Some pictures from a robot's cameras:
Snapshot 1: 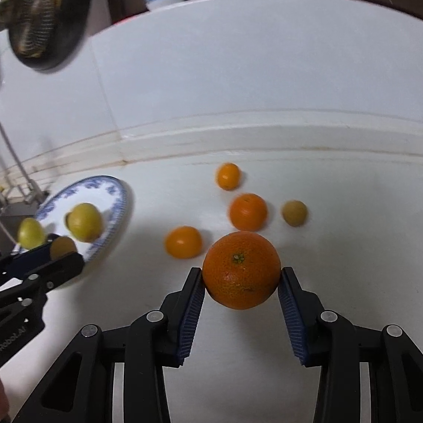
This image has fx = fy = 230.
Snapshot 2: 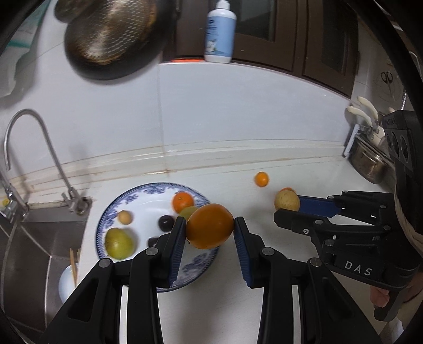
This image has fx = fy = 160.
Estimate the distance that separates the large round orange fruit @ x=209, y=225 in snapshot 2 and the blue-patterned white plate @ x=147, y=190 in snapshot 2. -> 24.5cm
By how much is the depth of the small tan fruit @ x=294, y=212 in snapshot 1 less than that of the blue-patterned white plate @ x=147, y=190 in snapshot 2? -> 9.1cm
